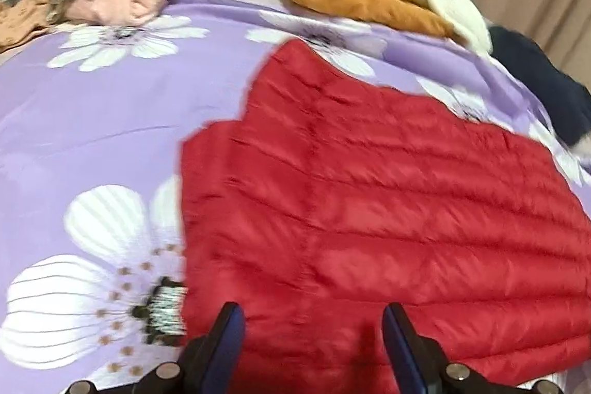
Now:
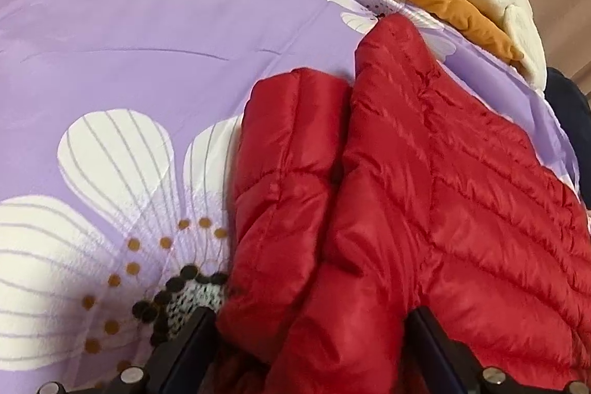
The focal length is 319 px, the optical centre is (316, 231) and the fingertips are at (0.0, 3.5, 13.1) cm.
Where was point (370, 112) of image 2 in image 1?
[239, 144]
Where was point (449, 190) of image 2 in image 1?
[323, 181]
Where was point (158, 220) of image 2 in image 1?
[139, 252]
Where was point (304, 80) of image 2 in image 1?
[210, 131]
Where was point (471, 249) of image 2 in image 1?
[348, 221]
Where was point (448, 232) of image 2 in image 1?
[323, 214]
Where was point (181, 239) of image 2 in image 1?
[156, 261]
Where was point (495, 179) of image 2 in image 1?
[386, 155]
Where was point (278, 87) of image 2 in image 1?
[194, 141]
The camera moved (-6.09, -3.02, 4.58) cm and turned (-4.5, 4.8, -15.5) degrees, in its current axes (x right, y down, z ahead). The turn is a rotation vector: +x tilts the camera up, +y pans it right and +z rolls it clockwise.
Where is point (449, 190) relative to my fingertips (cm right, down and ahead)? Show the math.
Match in image 1: (323, 181)
Lens distortion: too large to triangulate
Depth by eye: about 15.4 cm
Right of the camera: about 6.9 cm
Down from the camera: about -2.1 cm
From the fingertips = (right, down, depth) - fingertips = (6.9, -2.1, 15.4) - (0.0, 3.5, 13.1) = (6.9, -5.6, 2.3) cm
Is that point where the fingertips would close? no
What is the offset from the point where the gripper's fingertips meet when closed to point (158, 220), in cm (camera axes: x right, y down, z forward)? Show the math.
Match in image 1: (139, 252)
Lens distortion: too large to triangulate
Depth by eye: about 14.0 cm
Right of the camera: about -7.6 cm
Down from the camera: about -0.5 cm
From the fingertips = (right, down, depth) - fingertips = (-7.6, -0.5, 14.0) - (0.0, 3.5, 13.1) = (-7.6, -4.0, 0.9) cm
Is that point where the fingertips would close? no
